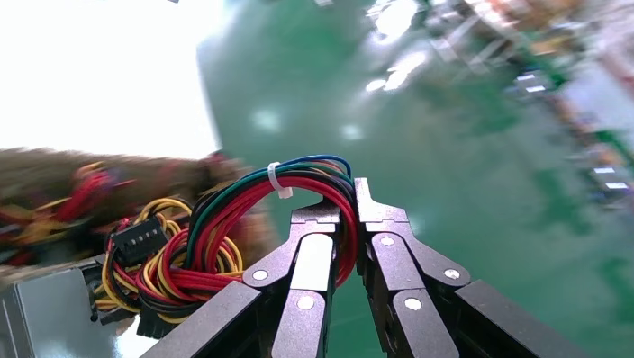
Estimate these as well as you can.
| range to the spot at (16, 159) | 32.5 centimetres. |
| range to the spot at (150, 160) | 38.6 centimetres. |
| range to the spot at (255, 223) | 40.7 centimetres. |
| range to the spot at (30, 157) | 32.9 centimetres. |
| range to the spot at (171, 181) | 40.9 centimetres. |
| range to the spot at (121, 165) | 36.9 centimetres. |
